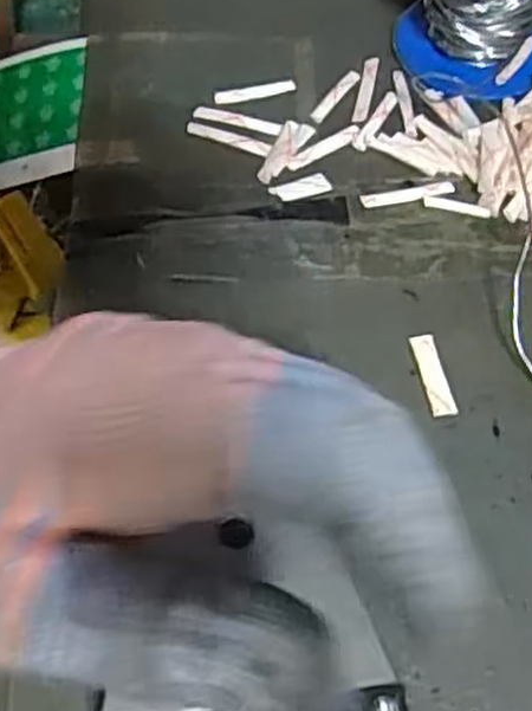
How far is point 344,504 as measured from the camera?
0.482 feet

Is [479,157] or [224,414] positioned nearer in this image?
[224,414]

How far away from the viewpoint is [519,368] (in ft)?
0.882

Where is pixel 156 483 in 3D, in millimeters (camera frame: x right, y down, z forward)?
(-19, 22, 152)

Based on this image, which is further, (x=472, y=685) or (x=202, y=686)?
(x=472, y=685)

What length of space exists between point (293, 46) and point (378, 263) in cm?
10.6

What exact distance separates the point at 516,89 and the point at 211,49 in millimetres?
124

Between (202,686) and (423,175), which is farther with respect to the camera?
(423,175)

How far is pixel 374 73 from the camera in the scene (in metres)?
0.336

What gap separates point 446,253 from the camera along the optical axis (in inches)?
11.52

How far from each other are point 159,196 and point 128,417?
6.44 inches

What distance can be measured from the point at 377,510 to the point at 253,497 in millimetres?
21

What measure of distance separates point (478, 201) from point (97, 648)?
210mm

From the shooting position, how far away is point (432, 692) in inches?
8.92

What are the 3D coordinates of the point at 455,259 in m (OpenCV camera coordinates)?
(0.065, -0.033, 0.292)

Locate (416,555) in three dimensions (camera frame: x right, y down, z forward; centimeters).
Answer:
(2.6, 3.4, 14.8)

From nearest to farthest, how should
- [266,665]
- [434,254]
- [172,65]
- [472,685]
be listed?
[266,665] → [472,685] → [434,254] → [172,65]

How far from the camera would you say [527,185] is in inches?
11.87

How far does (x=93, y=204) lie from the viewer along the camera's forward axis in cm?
30.4

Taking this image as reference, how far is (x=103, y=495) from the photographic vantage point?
0.154 m

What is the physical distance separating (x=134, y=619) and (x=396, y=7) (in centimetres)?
28.8

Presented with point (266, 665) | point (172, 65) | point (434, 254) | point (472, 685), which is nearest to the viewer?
point (266, 665)

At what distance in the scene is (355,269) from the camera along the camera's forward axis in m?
0.288
